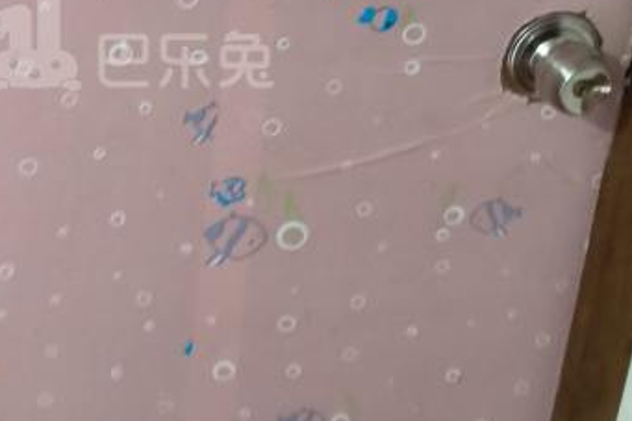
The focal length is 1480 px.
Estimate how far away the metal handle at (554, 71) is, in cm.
101.0
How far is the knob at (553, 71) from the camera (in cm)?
101.0
